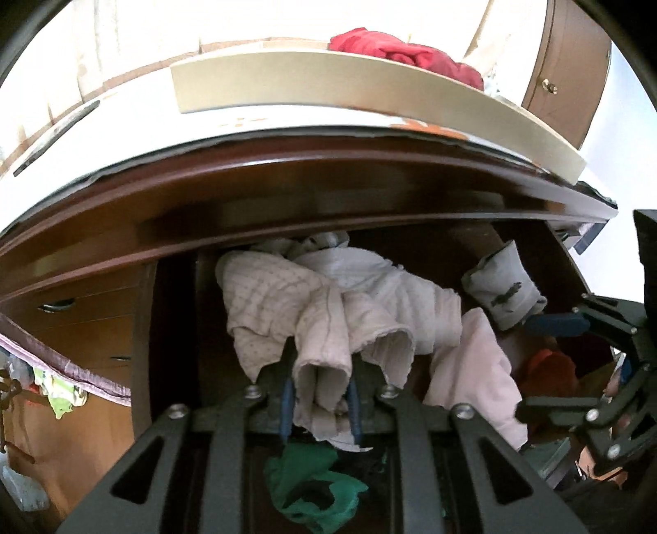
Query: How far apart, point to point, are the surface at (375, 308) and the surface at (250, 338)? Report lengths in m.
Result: 0.07 m
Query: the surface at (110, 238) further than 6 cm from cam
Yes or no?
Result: yes
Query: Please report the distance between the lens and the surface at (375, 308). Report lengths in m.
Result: 0.12 m
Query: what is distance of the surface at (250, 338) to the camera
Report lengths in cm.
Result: 14 cm
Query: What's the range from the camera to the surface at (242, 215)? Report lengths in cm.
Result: 10 cm
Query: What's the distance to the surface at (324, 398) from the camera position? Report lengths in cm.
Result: 10 cm
